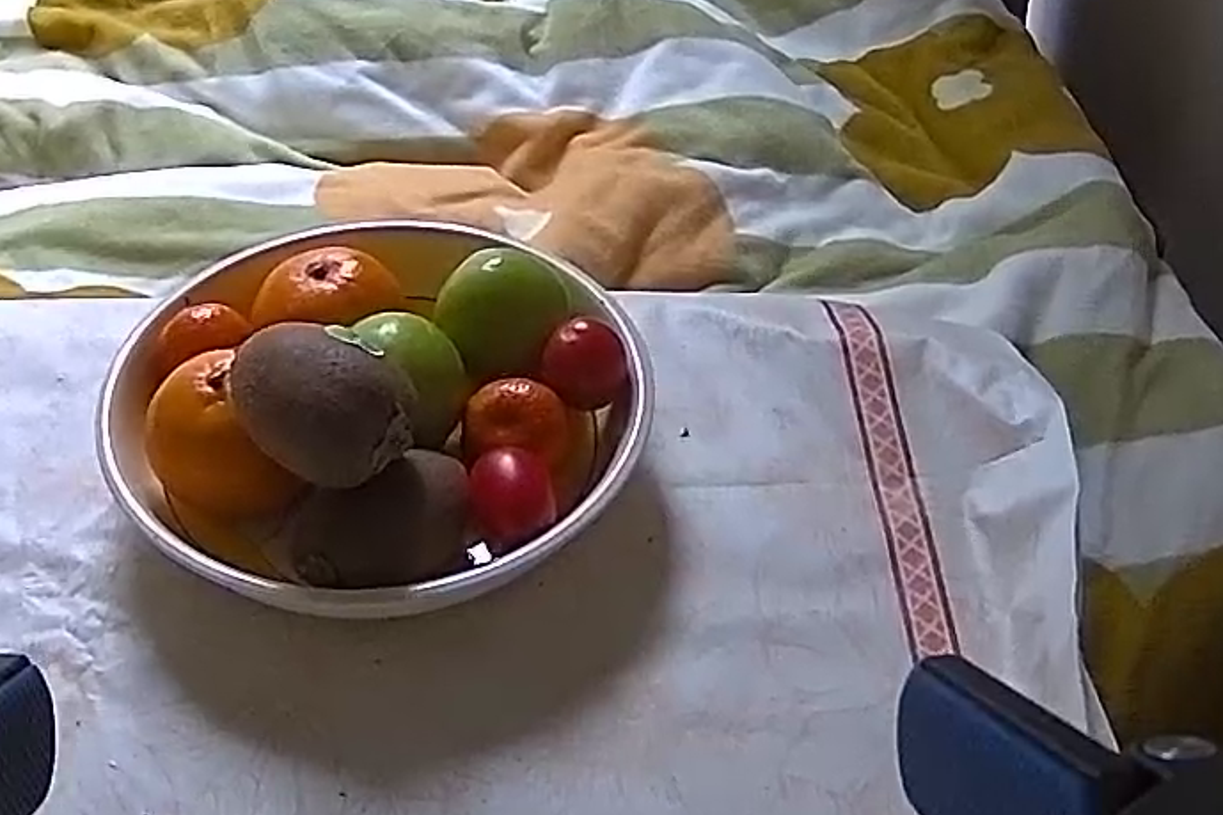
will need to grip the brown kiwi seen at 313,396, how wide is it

45 millimetres

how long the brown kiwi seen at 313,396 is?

63 millimetres

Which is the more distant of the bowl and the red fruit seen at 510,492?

the bowl

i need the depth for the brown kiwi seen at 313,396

412 millimetres

